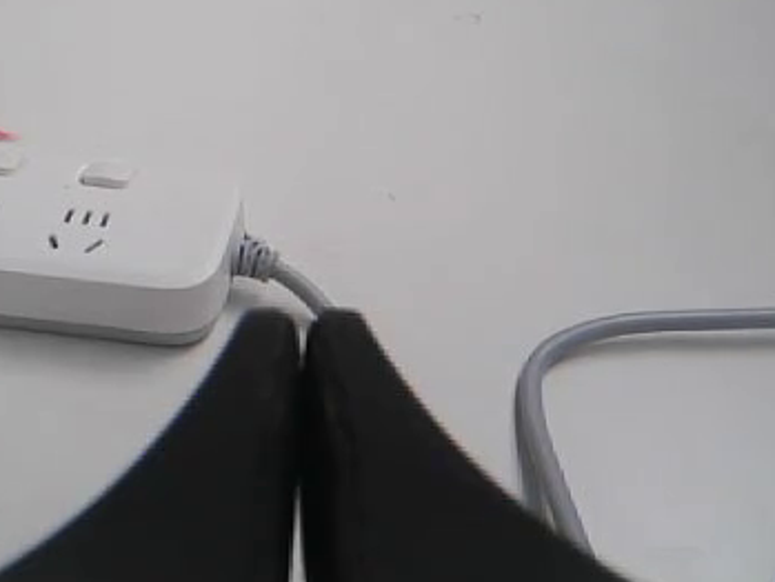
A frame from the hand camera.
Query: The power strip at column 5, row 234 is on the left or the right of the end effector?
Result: left
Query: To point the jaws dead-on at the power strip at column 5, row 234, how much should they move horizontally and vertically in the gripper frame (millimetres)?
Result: left by 96, then down by 88
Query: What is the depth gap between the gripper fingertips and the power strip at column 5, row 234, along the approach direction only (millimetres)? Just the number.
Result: 242
